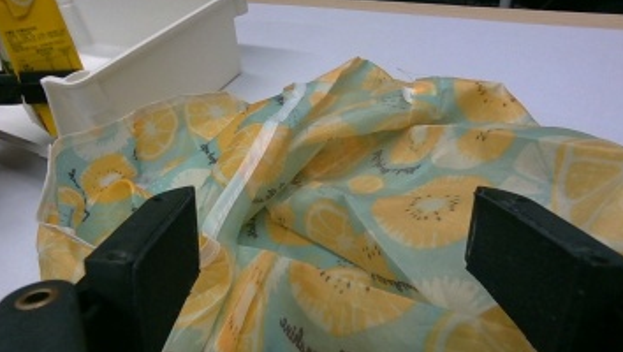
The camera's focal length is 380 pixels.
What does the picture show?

A crumpled, fruit-patterned cloth lies on a white table between two black gripper fingers, with a white bin and a yellow package behind it.

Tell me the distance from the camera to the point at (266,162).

The point at (266,162) is at a depth of 198 millimetres.

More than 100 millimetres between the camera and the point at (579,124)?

Yes

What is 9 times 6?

9 times 6 is 54.

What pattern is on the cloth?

Fruit slices

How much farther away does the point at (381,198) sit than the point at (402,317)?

With the point at (402,317) set to zero depth, the point at (381,198) sits at 66 millimetres.

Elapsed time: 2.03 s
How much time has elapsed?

The elapsed time is 2.03 seconds.

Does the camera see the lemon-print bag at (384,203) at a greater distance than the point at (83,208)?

No

